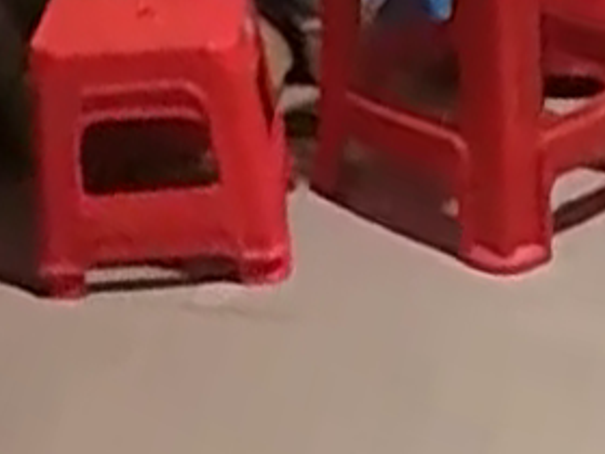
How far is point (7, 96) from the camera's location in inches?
76.08

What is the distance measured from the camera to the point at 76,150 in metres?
1.85

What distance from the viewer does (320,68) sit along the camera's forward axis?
2058 mm

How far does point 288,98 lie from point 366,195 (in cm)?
19.2

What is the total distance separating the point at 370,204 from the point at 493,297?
298mm

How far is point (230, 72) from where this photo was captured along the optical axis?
5.810ft

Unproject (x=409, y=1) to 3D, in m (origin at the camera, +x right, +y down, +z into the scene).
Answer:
(0.137, -0.289, 2.098)

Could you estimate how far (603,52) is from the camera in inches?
81.45

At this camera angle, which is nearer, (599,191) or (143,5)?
(143,5)

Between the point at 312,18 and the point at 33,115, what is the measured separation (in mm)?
381

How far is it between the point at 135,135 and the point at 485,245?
427mm

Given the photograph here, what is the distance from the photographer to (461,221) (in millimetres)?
1918

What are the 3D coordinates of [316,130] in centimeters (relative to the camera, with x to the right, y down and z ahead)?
(1.8, -11.9, 204.5)

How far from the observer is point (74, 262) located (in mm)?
1851

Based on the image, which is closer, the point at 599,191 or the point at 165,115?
the point at 165,115

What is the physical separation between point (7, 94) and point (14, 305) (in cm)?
25.0

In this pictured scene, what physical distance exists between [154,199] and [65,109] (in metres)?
0.14

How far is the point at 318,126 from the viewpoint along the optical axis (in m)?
2.04

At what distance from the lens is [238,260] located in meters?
1.81

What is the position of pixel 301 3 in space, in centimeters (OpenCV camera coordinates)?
(0.0, -27.9, 206.9)
